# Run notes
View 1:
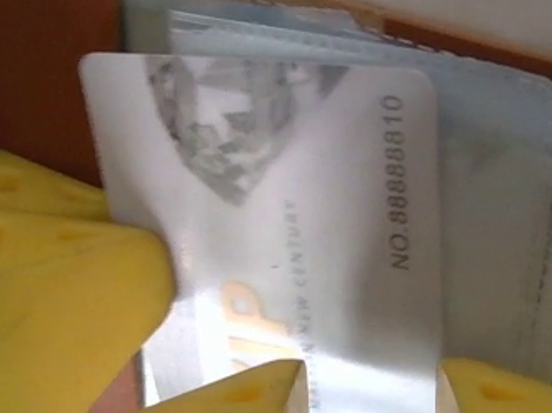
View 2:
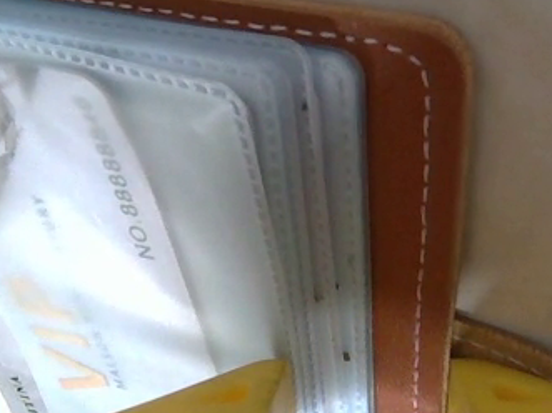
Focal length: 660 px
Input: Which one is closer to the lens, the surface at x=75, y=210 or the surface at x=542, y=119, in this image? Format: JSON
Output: {"value": "surface at x=542, y=119"}
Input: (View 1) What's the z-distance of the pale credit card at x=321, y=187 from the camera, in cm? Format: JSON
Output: {"value_cm": 9.0}
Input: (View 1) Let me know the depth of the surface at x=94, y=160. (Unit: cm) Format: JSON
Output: {"value_cm": 11.7}
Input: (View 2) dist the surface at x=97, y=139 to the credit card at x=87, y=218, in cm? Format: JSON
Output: {"value_cm": 1.5}
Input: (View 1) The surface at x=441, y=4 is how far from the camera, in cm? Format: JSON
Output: {"value_cm": 8.2}
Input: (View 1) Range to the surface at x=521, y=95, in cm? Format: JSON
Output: {"value_cm": 7.1}
